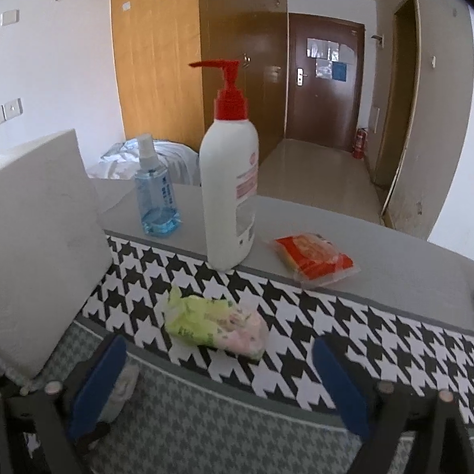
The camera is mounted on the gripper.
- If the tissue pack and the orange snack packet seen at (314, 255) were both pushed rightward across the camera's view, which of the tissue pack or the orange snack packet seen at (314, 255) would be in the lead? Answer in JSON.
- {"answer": "the orange snack packet"}
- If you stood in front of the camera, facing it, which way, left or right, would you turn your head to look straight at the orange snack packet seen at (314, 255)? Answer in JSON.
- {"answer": "left"}
